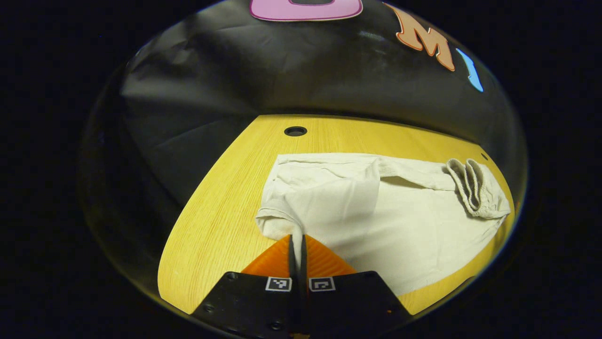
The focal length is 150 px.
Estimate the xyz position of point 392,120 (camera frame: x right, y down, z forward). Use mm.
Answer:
(321, -204, 429)

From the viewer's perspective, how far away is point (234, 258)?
0.125m

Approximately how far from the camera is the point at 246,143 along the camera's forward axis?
32.5cm

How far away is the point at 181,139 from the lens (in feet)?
1.241

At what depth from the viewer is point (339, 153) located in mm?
269

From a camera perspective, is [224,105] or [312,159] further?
[224,105]

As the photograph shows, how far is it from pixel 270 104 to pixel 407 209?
0.463 meters

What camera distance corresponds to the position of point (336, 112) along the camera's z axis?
0.428 meters

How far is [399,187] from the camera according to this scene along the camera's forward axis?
0.191 meters

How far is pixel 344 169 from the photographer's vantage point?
230mm

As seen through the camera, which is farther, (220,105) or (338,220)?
(220,105)

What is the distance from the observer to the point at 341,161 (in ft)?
0.819

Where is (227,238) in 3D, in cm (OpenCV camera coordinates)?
(-8.5, 8.7, 14.6)

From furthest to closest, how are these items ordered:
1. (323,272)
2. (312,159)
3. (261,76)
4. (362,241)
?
(261,76) > (312,159) > (362,241) > (323,272)

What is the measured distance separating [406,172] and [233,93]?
1.604 ft

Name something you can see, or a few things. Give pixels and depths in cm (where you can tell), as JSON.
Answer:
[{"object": "trousers", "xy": [386, 212], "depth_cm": 16.0}, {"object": "gathered waistband", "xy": [470, 185]}, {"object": "yellow wooden tabletop", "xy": [220, 207], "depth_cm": 18.1}]

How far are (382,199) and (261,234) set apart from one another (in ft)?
0.520

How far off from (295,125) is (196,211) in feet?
1.129
